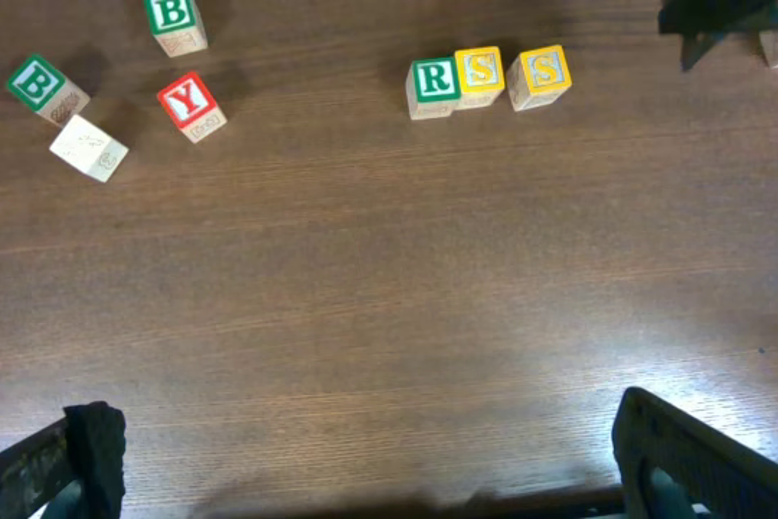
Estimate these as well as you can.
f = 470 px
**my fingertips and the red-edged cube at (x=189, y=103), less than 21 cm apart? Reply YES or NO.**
NO.

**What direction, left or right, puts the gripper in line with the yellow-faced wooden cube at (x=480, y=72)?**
Right.

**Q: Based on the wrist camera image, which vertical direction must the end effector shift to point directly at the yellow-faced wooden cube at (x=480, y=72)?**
Up.

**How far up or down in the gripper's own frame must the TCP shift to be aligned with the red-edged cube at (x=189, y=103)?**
Up: 3.0 cm.

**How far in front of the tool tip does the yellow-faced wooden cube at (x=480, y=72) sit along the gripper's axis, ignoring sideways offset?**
26.7 cm.

